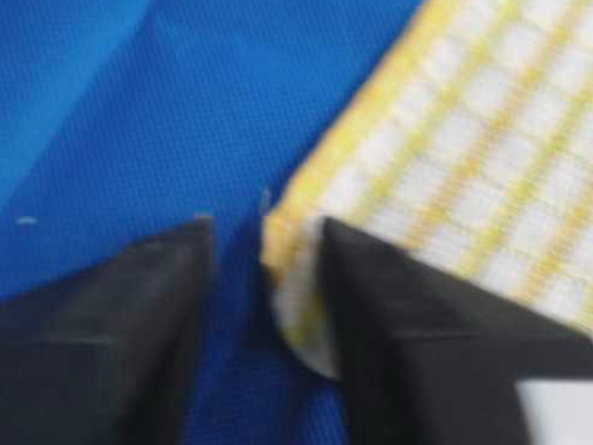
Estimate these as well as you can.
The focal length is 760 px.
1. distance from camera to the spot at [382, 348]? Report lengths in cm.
Approximately 10.5 cm.
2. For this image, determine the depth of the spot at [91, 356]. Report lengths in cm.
Approximately 9.0 cm.
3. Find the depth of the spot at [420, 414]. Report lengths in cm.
Approximately 9.0 cm.
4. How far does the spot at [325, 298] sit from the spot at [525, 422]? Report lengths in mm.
Approximately 68 mm.
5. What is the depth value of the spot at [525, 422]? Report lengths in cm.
Approximately 9.0 cm.
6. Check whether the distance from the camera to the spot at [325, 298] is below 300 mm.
Yes.
